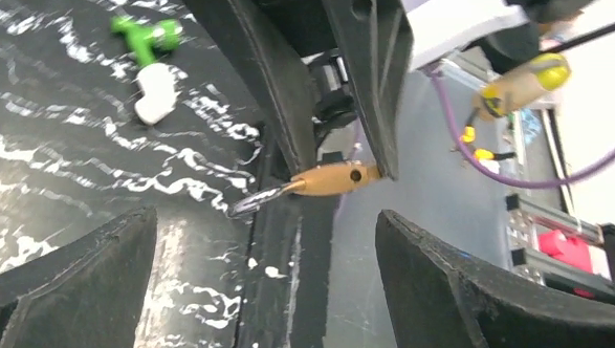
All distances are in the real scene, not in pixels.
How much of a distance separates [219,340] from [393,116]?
0.389 metres

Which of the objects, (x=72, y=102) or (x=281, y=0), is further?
(x=72, y=102)

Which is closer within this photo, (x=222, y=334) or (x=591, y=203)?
(x=222, y=334)

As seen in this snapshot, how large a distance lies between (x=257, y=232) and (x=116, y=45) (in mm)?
303

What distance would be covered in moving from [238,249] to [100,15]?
35.5 cm

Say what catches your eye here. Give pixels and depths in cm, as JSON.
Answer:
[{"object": "orange screwdriver", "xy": [337, 179], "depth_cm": 20.1}]

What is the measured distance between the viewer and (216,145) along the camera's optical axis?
59.7 centimetres

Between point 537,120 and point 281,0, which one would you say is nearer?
point 281,0

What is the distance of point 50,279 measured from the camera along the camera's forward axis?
8.2 cm

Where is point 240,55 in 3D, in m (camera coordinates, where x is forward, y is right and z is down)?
(0.197, -0.030, -0.052)

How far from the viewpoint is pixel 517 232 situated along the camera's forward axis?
34.22 inches

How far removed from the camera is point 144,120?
534 millimetres

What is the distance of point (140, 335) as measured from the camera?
1.533 ft

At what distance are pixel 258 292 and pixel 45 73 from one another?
365 millimetres

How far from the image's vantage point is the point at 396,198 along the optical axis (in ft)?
2.442

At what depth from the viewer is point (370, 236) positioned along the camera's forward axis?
2.250ft

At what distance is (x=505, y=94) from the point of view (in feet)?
2.969

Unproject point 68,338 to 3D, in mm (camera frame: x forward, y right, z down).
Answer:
(83, -46, 31)
